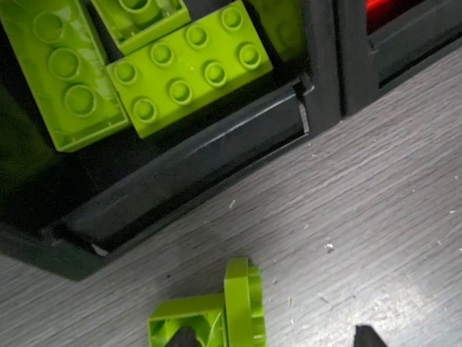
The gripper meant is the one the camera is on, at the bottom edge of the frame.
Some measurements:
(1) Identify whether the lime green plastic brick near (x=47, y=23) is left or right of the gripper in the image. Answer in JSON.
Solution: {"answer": "left"}
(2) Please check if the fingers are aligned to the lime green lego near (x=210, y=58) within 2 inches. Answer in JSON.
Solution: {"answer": false}
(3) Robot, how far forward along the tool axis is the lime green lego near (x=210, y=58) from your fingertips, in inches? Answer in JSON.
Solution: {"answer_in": 2.7}
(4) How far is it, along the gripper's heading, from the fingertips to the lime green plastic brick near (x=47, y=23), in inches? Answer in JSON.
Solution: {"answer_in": 3.0}
